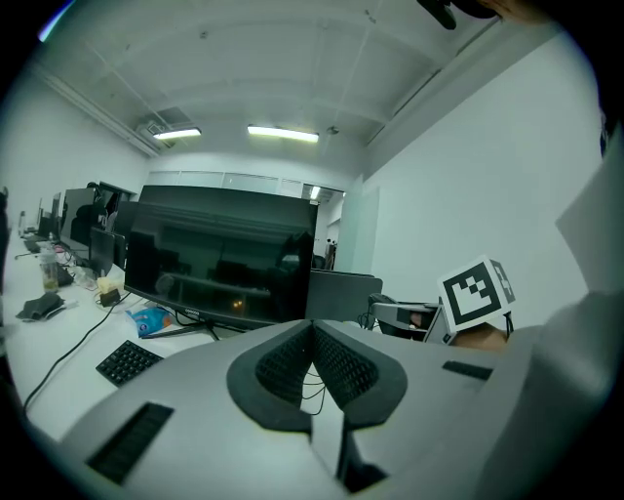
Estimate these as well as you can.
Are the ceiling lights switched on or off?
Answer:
Switched on.
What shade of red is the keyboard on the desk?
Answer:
It isn't red; it's black.
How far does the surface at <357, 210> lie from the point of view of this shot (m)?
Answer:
approximately 3.00 meters
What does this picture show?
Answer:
A fisheye view of a white-walled office, with a gripper in the foreground, a large dark monitor, a keyboard and other items on a white desk, and a box with a black-and-white square marker.
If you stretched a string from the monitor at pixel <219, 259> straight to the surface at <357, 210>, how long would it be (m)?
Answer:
approximately 3.01 meters
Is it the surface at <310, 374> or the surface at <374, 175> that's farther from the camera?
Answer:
the surface at <374, 175>
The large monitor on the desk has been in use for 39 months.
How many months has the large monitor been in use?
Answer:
The large monitor has been in use for 39 months.
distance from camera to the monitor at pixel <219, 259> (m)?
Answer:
approximately 0.38 meters
